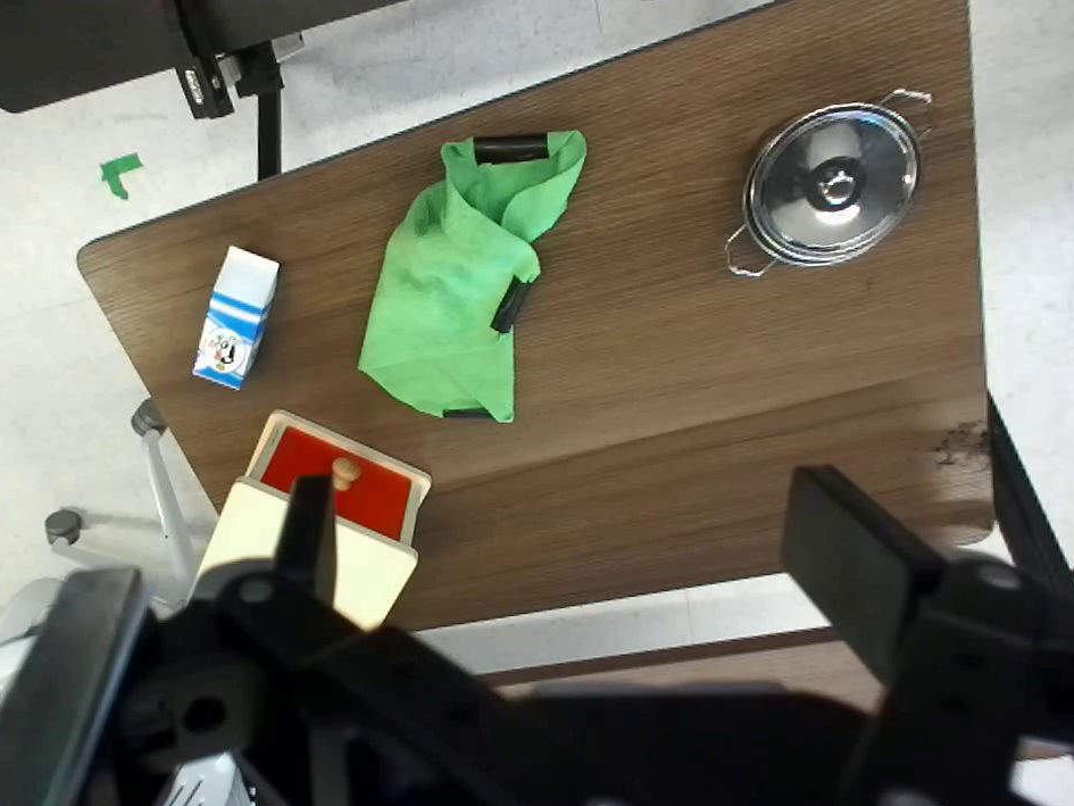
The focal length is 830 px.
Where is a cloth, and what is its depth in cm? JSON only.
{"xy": [435, 354], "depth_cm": 65.1}
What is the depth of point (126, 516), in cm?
174.6
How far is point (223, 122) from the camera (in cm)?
128.8
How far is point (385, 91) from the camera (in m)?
1.208
